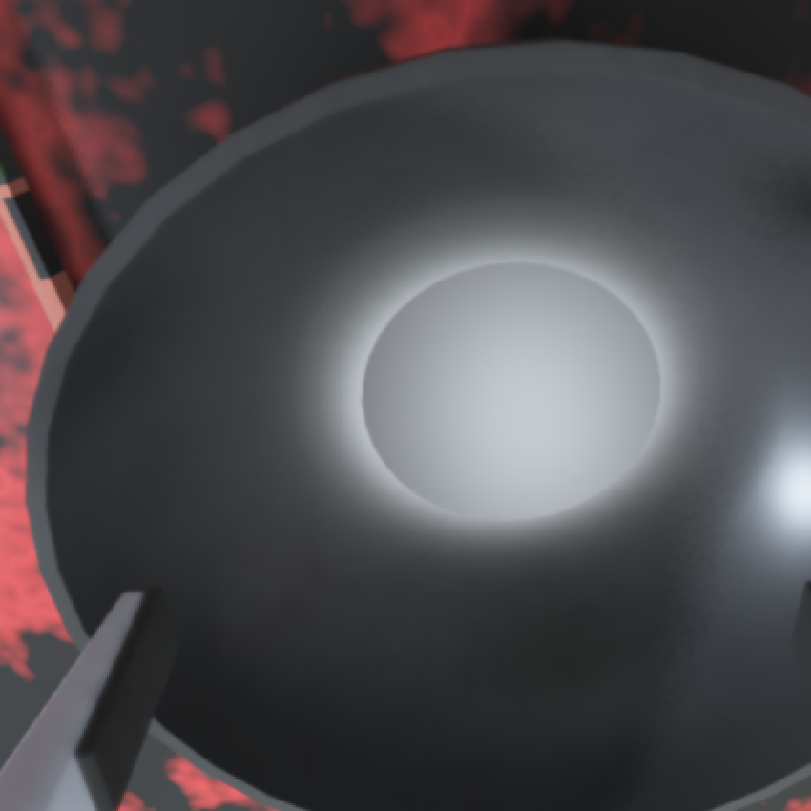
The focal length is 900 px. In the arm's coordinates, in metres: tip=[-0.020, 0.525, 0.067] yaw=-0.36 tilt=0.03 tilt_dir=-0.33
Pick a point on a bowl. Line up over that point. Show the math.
Bowl: at (531, 439)
Spot straight below the gripper: (470, 386)
Error right in the image ~ 0.013 m
Error up in the image ~ -0.013 m
Image right, in the arm's axes = (cos(yaw), sin(yaw)) = (cos(-0.36), sin(-0.36)) = (0.936, -0.352)
Image up, in the arm's axes = (-sin(yaw), cos(yaw)) = (0.352, 0.936)
Move = error right * image right + error up * image up = 0.013 * (0.936, -0.352) + (-0.013) * (0.352, 0.936) = (0.008, -0.017) m
Goal = tip + move = (-0.020, 0.525) + (0.008, -0.017) = (-0.012, 0.508) m
Distance to move = sqrt(0.008**2 + (-0.017)**2) = 0.019 m
Lined up already (within 0.02 m)? 0.019 < 0.02, so yes
